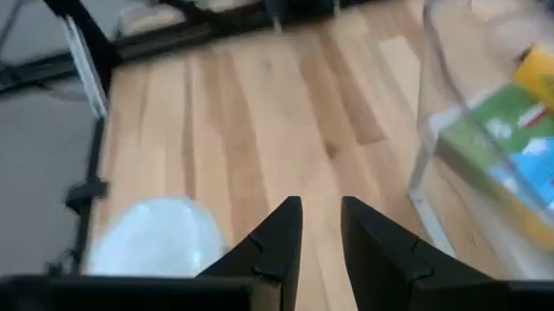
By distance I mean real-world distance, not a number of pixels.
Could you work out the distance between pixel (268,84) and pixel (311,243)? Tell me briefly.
As the crow flies, pixel (268,84) to pixel (311,243) is 26 cm.

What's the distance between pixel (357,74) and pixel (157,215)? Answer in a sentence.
A straight line from pixel (357,74) to pixel (157,215) would be 38 cm long.

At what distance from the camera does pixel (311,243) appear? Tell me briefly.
Along the camera's viewing axis, pixel (311,243) is 38 cm out.

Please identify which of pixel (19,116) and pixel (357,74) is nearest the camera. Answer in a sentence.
In this photo, of pixel (19,116) and pixel (357,74), the one closer to the camera is pixel (357,74).

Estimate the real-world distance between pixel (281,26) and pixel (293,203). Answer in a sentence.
The vector from pixel (281,26) to pixel (293,203) has a length of 55 cm.

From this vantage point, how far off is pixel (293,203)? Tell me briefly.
The photo places pixel (293,203) at a depth of 10 cm.

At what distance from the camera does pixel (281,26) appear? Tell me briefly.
From the lens, pixel (281,26) is about 60 cm away.

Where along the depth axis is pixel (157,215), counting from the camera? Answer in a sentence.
The distance between the camera and pixel (157,215) comes out to 24 cm.

